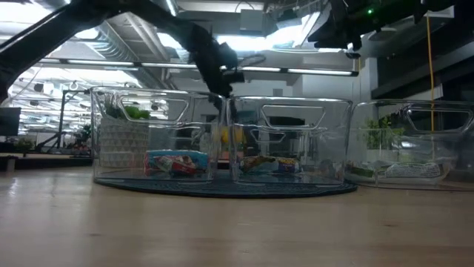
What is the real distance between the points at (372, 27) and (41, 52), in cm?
64.8
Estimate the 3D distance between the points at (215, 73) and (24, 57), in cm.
40.7
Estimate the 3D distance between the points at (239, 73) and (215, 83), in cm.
7.5
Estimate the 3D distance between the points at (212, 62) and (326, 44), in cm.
30.4
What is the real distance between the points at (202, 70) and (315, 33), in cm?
31.1
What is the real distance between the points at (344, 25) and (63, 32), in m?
0.541
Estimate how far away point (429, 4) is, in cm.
46.9
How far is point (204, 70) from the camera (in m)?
0.681
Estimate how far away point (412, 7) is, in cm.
46.2
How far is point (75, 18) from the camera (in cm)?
47.2
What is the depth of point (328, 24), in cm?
53.7
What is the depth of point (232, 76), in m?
0.682
